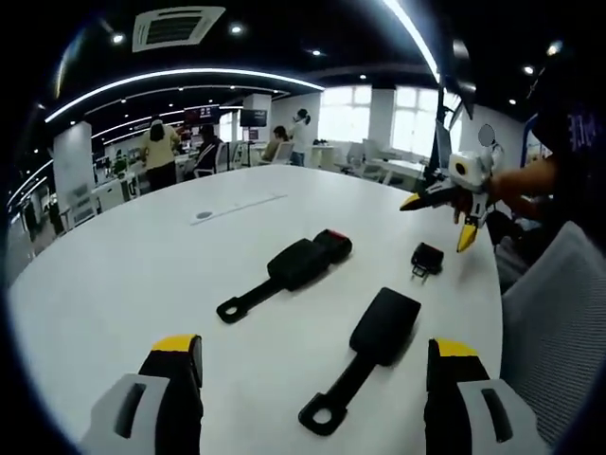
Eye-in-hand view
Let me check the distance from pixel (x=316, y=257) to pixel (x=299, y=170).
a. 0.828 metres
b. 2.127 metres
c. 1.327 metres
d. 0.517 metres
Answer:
a
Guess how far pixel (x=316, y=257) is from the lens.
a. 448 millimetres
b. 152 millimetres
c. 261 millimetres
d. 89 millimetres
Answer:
c
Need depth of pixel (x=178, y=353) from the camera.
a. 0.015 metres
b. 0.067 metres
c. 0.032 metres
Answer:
b
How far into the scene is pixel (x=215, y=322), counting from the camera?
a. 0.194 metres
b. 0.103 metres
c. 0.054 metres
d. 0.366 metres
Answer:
a
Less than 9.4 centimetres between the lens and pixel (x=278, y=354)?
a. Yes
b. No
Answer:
b
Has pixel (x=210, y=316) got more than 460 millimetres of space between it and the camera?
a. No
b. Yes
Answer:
a
